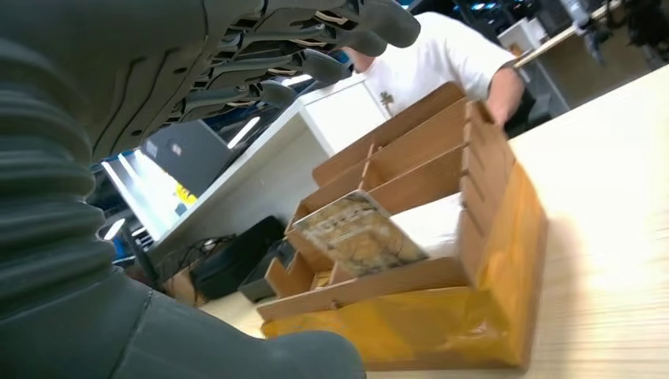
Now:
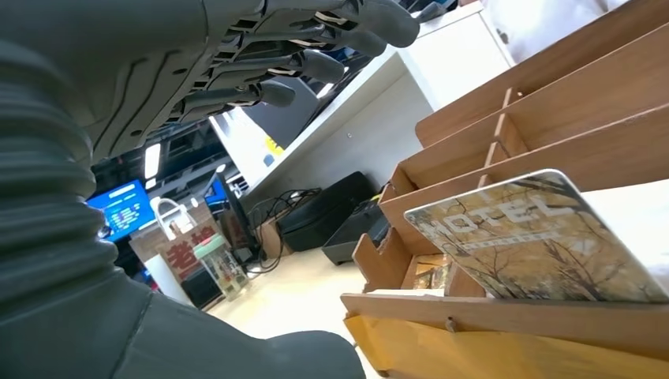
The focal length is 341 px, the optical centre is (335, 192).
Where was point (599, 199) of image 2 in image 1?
[417, 213]
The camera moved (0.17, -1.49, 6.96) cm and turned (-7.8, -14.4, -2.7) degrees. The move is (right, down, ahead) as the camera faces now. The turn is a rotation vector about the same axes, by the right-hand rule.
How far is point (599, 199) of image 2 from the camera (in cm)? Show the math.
In image 1: (417, 213)
Lens distortion: small
Corrected for the turn = (417, 213) rotated by (7.8, 14.4, 2.7) degrees = (516, 172)
Parallax in x = 516 - 599 = -83 px
Pixels from centre = 516 - 335 = 181 px
Depth = (focal length · move right - pixels from centre · move ahead) / parallax = (341 · 0.17 - 181 · 6.96) / (-83) = (57.97 - 1259.76) / (-83) = -1201.79 / (-83) = 14.5 cm
